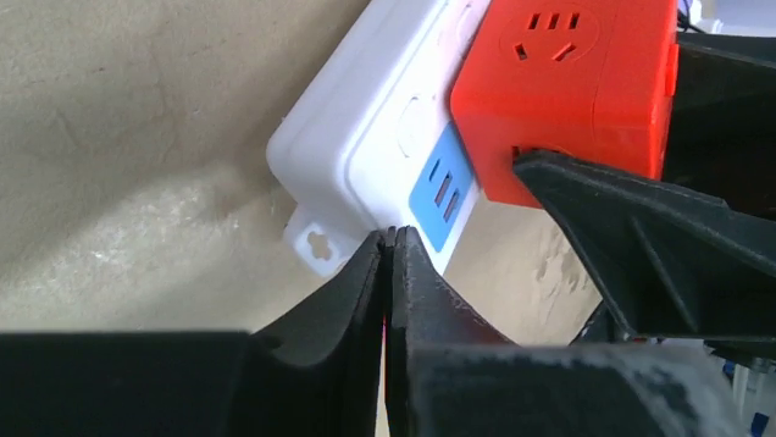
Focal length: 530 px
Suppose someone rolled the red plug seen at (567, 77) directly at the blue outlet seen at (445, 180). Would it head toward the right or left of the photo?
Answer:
left
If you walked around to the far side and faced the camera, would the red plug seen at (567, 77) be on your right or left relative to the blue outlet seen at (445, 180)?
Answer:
left
